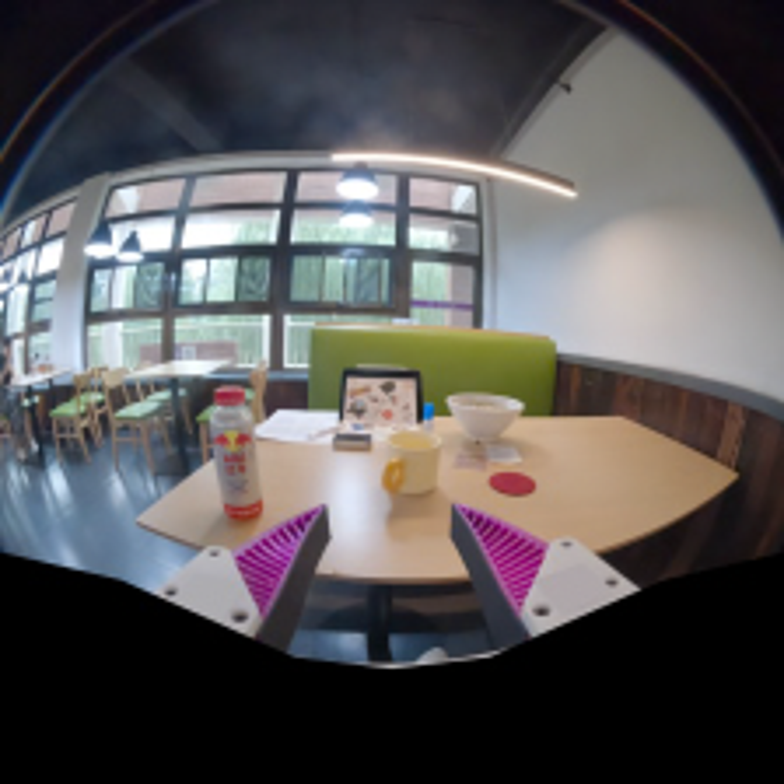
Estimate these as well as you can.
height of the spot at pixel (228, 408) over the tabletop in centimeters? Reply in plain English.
Its height is 15.0 cm.
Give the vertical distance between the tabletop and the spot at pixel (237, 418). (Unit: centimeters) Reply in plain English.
Its height is 13.9 cm.
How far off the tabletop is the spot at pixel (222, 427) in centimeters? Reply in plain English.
It's 12.9 cm up.
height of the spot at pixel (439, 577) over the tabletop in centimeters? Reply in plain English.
It's 0.0 cm up.
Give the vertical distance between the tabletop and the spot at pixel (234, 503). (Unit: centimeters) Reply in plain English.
It's 2.5 cm up.
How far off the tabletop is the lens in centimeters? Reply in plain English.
It's 24.2 cm up.
